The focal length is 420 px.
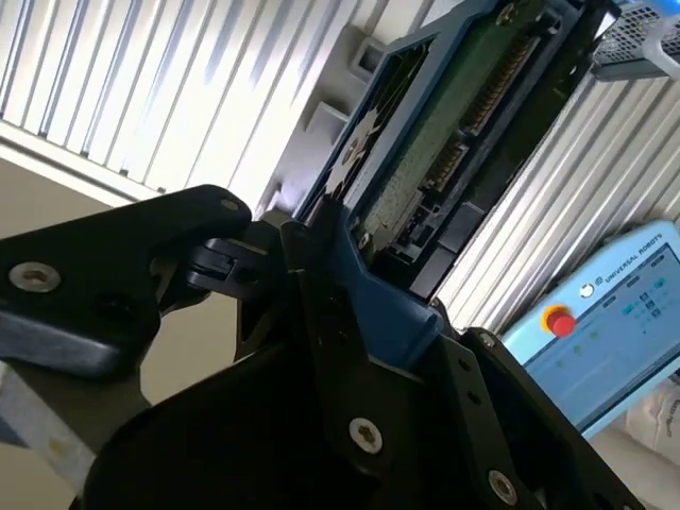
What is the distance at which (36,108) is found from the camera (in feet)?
1.37

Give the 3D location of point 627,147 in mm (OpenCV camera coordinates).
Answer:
(322, -118, 464)

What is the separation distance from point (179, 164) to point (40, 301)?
1.358ft

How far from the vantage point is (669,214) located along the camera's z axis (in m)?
0.50

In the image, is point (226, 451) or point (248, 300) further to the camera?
point (248, 300)

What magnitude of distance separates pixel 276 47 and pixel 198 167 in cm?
14.7

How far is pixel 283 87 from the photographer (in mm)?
425

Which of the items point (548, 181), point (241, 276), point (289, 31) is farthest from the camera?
point (548, 181)

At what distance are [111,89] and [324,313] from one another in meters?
0.43

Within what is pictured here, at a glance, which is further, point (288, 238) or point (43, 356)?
point (288, 238)

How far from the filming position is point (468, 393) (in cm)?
9.0

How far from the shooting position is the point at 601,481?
0.09 meters

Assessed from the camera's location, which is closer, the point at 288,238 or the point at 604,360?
the point at 288,238

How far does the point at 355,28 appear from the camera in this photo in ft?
1.34

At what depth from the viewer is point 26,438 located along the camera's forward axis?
0.06m

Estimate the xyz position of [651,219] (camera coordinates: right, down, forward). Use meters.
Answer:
(0.376, -0.040, 0.499)

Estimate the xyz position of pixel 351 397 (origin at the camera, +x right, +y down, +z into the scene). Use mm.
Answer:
(2, 25, 72)

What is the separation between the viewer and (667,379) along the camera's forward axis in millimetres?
809

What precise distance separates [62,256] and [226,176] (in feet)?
1.30

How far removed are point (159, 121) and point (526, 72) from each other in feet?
1.33

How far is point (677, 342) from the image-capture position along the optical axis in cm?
53.6

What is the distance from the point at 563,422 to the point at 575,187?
17.61 inches

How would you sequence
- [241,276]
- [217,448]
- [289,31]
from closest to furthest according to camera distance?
[217,448] < [241,276] < [289,31]
